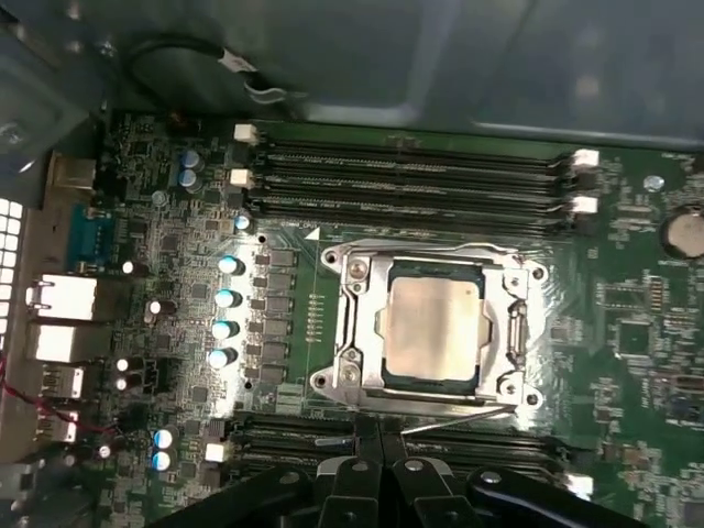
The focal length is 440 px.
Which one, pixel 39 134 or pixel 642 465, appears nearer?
pixel 39 134

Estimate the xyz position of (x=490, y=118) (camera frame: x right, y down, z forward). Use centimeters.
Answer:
(6.2, -6.6, 19.0)

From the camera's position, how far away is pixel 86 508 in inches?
7.35

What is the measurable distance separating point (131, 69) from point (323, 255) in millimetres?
103

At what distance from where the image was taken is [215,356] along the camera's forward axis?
0.188m

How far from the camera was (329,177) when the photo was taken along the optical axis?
0.658ft

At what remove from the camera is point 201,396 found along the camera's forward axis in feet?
0.634

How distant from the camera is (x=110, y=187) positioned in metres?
0.190

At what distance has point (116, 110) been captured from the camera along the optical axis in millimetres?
206

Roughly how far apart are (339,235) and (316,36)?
8.3 centimetres

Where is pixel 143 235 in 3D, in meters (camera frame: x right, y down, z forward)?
(-0.095, -0.015, 0.200)

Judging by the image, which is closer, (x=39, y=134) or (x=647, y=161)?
(x=39, y=134)

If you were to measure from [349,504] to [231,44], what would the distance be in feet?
0.496

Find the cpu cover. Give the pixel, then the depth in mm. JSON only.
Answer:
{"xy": [361, 319], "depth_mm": 190}

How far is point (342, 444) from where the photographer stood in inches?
7.30

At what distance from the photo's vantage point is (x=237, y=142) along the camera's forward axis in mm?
189

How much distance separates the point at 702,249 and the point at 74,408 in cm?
28.1

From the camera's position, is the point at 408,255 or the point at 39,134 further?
the point at 408,255
